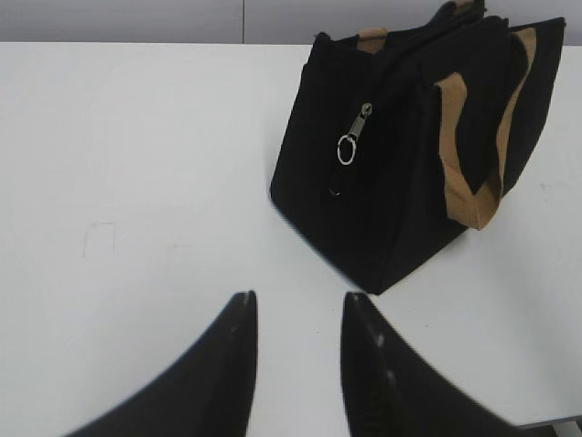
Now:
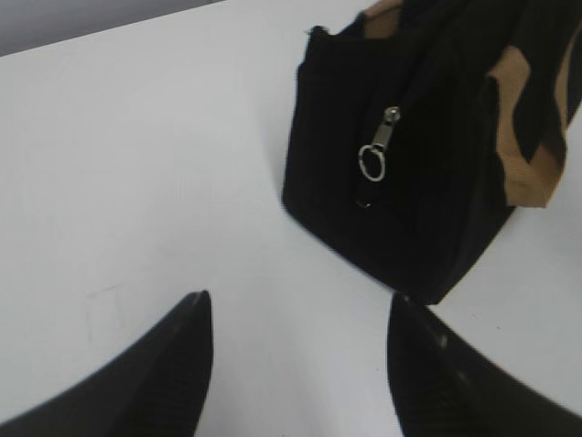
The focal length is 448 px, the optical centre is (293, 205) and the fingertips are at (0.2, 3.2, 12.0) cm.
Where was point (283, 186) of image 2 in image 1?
[273, 172]
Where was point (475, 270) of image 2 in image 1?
[417, 276]
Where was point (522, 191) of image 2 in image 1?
[458, 202]
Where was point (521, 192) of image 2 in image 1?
[457, 204]
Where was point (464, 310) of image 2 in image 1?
[401, 304]
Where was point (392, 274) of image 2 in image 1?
[347, 260]
